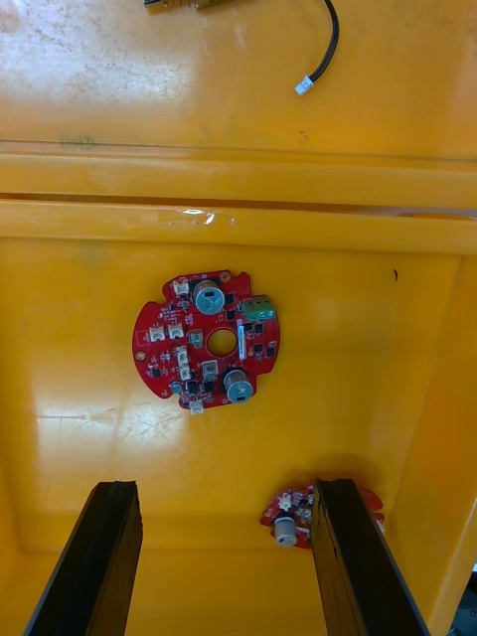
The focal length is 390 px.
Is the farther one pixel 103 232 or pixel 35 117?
pixel 35 117

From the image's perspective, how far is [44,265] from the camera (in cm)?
22.8

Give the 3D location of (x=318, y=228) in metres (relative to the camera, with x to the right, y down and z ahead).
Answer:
(0.037, -0.033, 0.163)

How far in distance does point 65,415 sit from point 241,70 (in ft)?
0.788

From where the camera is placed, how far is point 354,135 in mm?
210

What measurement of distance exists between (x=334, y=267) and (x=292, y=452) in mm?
142

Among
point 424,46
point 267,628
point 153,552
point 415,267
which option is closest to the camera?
point 424,46

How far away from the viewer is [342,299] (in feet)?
0.801

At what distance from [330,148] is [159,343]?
0.147m

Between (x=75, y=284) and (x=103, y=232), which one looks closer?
(x=103, y=232)

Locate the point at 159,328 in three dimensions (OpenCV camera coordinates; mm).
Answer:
(-41, 12, 229)

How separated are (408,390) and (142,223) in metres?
0.217

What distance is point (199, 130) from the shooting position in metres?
0.206

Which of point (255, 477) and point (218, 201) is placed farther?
point (255, 477)

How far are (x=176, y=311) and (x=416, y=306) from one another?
0.152 meters

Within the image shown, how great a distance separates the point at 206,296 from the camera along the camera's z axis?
8.39 inches

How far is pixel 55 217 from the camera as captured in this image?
156mm

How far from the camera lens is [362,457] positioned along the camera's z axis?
292 millimetres

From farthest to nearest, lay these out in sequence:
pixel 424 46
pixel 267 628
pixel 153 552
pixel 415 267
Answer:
pixel 153 552, pixel 267 628, pixel 415 267, pixel 424 46

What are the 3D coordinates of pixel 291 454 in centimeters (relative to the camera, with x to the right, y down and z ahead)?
(4.6, 10.8, 28.9)

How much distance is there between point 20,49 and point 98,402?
0.207 m

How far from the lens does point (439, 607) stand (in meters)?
0.263

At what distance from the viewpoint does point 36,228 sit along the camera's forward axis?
15.8 centimetres
